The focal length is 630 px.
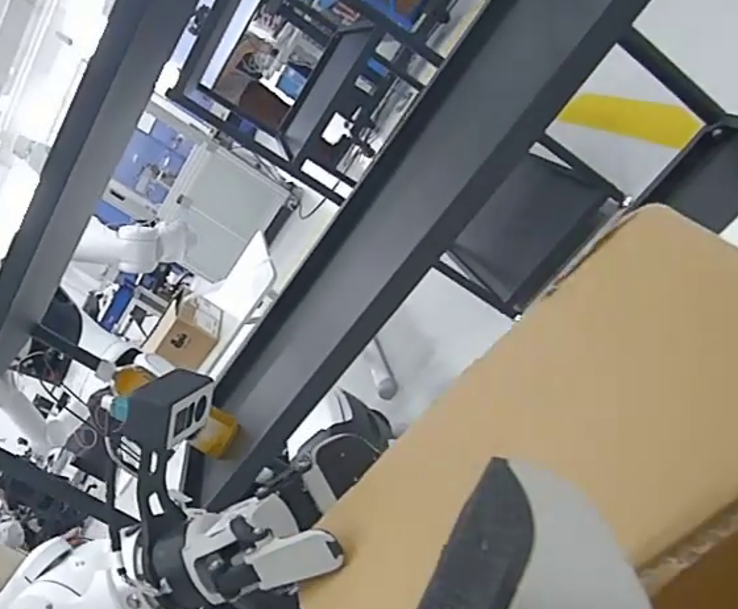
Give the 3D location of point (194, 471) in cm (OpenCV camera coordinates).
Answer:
(-23.2, 22.9, 83.0)

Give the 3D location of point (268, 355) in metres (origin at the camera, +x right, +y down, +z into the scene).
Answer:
(-0.137, 0.072, 0.881)

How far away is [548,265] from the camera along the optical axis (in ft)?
5.15

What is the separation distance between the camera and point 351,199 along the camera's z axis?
872 millimetres

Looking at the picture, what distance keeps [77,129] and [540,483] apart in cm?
59.9

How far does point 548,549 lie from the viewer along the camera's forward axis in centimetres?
8.3

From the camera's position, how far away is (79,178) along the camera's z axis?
64.1 cm

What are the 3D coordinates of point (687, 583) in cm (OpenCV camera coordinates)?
(9.4, 8.3, 20.6)

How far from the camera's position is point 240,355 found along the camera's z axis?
2.992 feet

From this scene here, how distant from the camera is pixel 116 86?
1.995ft

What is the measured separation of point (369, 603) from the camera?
28.1cm

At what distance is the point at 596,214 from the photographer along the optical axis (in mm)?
1553

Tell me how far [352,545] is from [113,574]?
0.562 feet

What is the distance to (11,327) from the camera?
67.8cm
